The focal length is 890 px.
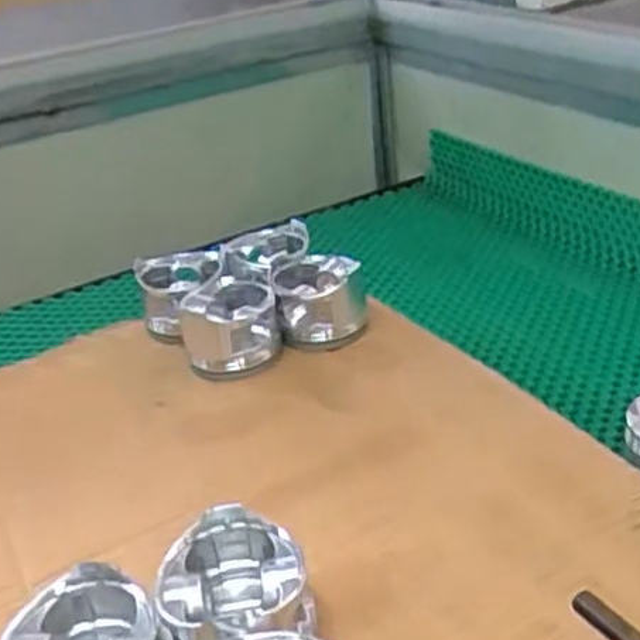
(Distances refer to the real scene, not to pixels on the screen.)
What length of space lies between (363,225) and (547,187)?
0.843 ft

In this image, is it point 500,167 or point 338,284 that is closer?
point 338,284

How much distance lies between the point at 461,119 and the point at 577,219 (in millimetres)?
266

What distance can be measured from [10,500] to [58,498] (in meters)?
0.038

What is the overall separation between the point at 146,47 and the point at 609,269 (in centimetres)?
65.6

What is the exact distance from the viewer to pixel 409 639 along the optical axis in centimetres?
52.0

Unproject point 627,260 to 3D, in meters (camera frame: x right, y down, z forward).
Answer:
(0.380, -0.073, 1.101)

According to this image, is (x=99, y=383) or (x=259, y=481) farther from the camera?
(x=99, y=383)

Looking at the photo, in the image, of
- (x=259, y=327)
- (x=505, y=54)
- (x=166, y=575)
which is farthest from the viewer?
(x=505, y=54)

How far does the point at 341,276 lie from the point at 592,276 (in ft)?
1.401

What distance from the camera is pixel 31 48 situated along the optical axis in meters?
1.183

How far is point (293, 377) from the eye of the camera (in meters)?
0.772

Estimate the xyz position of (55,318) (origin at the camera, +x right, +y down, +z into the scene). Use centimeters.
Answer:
(-32.4, -0.2, 109.8)

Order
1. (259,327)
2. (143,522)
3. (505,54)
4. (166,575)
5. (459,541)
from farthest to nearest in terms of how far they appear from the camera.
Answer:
(505,54) > (259,327) > (143,522) > (459,541) > (166,575)

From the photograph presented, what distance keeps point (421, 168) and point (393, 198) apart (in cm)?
11.2

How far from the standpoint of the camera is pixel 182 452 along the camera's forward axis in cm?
70.3

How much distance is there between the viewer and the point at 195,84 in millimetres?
1231

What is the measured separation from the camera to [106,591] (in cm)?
51.8

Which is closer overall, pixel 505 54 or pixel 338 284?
pixel 338 284

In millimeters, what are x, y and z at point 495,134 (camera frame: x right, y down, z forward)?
(260, -275, 1320)

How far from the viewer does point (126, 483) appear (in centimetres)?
67.9

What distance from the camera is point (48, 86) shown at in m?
1.102

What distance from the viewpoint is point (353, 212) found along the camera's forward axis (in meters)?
1.309
